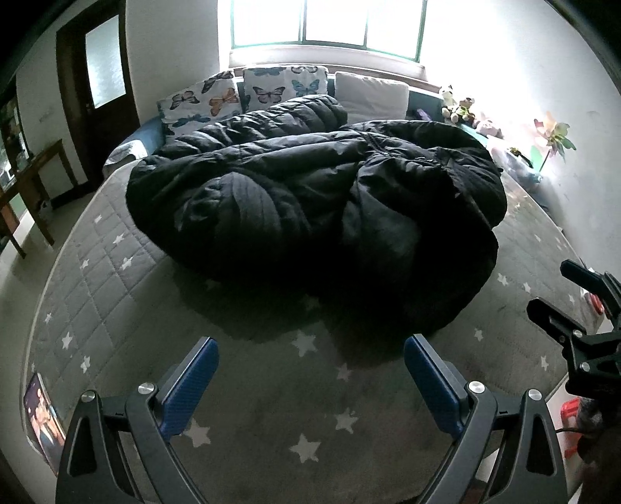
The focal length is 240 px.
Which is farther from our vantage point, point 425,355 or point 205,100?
point 205,100

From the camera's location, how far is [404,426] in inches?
6.94

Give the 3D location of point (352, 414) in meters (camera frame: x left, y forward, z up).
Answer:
(-0.041, 0.187, -0.134)

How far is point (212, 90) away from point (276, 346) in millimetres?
2215

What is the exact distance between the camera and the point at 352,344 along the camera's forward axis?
0.231m

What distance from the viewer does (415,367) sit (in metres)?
0.097

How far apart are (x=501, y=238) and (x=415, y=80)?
2.870 meters

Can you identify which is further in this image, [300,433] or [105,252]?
[105,252]

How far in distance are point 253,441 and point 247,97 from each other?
2.317m

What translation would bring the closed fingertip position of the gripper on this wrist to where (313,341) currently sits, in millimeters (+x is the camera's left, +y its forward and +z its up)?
(-5, 103, -40)

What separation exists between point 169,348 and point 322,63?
314.7 centimetres

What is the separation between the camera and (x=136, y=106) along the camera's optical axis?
1430 mm

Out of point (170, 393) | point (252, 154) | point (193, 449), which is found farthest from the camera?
point (252, 154)

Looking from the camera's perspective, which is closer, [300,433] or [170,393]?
[170,393]

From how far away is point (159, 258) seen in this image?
29.7cm

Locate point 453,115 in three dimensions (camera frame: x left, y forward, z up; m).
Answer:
(-1.502, 1.743, 1.570)

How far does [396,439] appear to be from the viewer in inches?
6.64

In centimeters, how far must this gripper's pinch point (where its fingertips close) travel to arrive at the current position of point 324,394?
10.9

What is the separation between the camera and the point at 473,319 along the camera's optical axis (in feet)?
0.807

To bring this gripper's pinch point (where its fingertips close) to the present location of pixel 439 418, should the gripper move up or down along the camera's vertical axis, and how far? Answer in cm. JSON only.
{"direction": "down", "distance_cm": 2.3}

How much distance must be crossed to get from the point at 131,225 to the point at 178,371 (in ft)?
1.313

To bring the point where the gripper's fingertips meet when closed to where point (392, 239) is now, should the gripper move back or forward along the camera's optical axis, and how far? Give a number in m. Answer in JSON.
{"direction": "forward", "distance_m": 0.051}

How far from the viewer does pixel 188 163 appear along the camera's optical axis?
224 millimetres

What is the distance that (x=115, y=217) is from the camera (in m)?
0.365

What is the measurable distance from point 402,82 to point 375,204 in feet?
8.275

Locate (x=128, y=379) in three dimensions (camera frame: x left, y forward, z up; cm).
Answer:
(20.0, 18.8, -12.4)

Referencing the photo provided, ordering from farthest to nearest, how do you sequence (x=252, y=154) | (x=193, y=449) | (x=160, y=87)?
1. (x=160, y=87)
2. (x=252, y=154)
3. (x=193, y=449)
